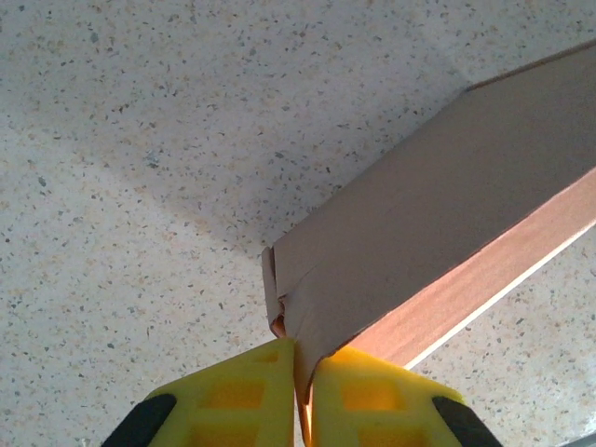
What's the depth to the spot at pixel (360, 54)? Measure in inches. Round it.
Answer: 8 in.
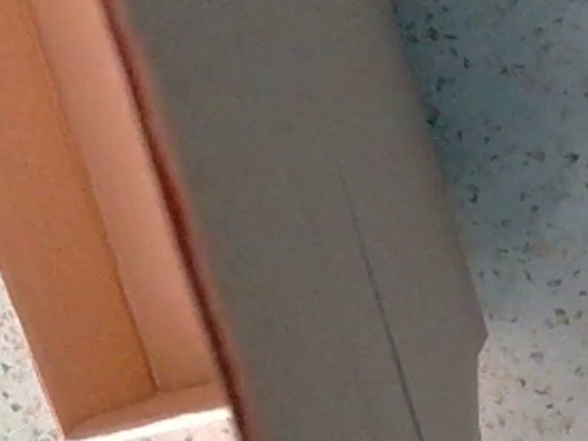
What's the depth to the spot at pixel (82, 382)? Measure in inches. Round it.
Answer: 9 in.
